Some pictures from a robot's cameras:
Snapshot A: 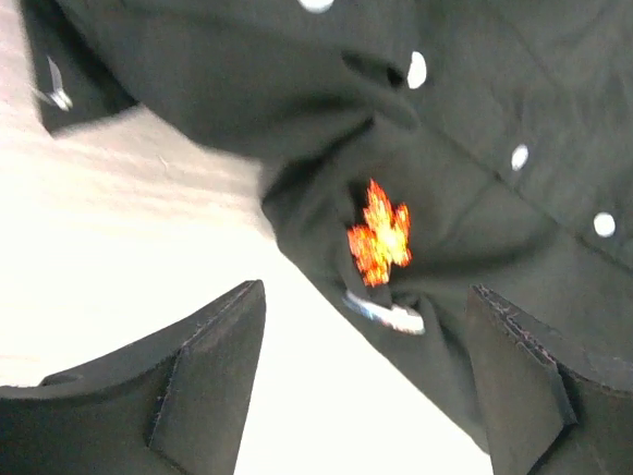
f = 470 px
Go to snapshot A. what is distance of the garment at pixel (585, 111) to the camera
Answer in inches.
Depth: 9.8 inches.
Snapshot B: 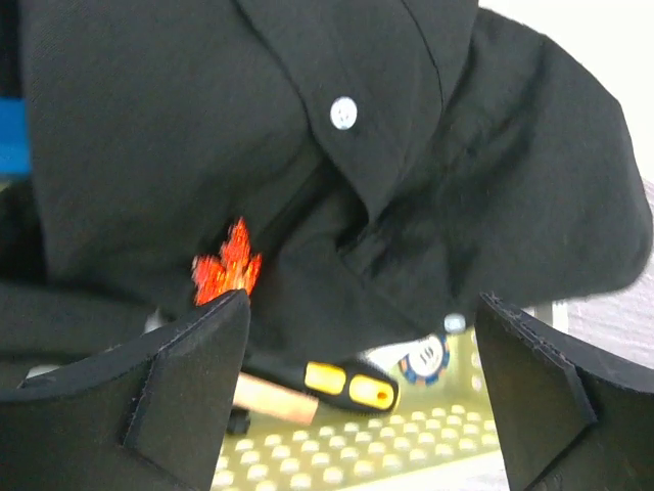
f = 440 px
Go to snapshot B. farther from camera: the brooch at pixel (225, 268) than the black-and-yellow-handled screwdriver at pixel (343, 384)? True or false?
False
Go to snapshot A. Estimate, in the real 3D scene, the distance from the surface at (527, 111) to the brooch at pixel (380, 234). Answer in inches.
Somewhere around 4.0 inches.
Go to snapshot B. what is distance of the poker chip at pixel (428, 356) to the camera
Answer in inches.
Maybe 11.2 inches.
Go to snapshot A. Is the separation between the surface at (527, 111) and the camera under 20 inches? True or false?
True
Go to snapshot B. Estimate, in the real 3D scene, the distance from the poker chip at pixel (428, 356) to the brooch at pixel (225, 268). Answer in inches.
Around 6.1 inches, point to point.
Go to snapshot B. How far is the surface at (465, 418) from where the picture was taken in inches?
9.9 inches or so.
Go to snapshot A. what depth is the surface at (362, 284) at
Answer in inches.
The depth is 8.4 inches.
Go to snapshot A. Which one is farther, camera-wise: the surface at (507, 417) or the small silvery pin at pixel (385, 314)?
Looks like the small silvery pin at pixel (385, 314).
